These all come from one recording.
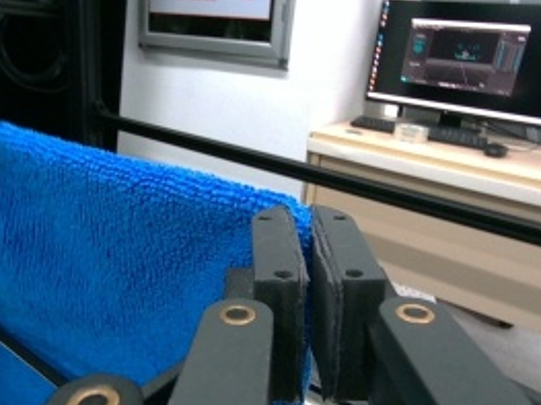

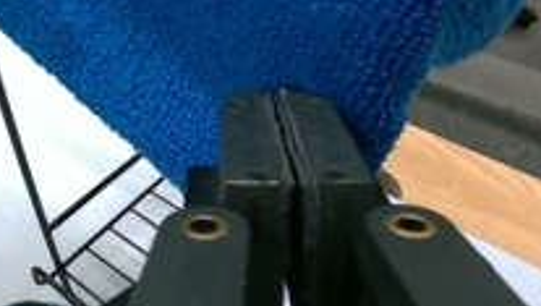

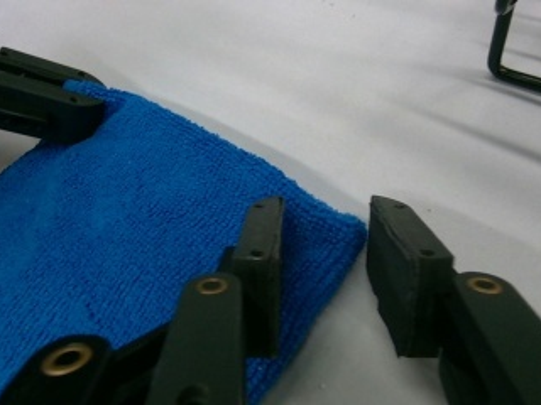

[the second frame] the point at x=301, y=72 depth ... 11 cm
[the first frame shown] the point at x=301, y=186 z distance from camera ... 146 cm
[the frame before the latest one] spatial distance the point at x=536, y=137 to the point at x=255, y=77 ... 137 cm
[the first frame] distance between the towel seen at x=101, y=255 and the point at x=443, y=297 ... 134 cm
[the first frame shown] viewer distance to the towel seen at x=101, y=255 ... 16 cm
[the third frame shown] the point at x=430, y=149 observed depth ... 12 cm
